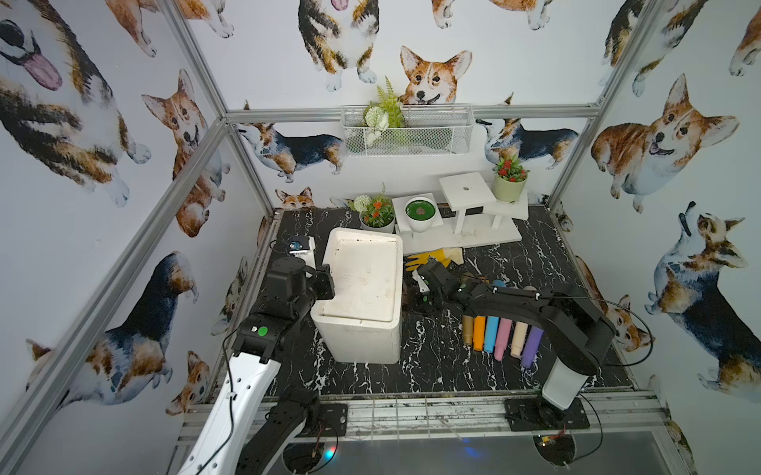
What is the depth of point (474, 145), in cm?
96.0
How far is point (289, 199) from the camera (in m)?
1.240
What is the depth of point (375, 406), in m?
0.788
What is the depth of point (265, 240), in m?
1.184
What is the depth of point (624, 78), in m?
0.853
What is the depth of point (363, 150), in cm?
91.0
